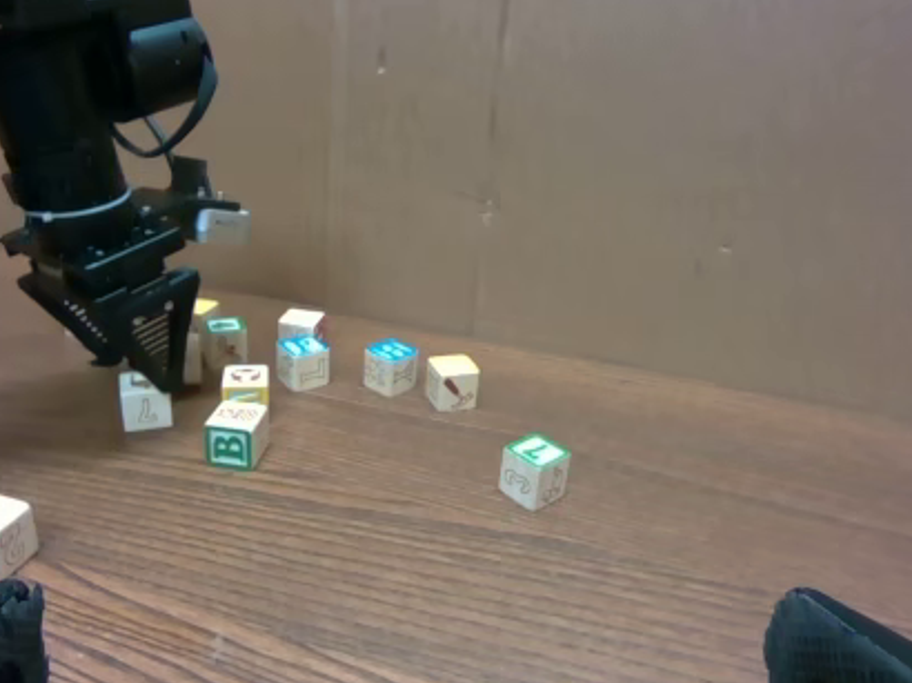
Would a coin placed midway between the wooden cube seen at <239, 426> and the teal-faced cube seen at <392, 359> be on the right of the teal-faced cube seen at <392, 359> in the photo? no
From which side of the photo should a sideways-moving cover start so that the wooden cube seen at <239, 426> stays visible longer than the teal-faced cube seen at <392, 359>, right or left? right
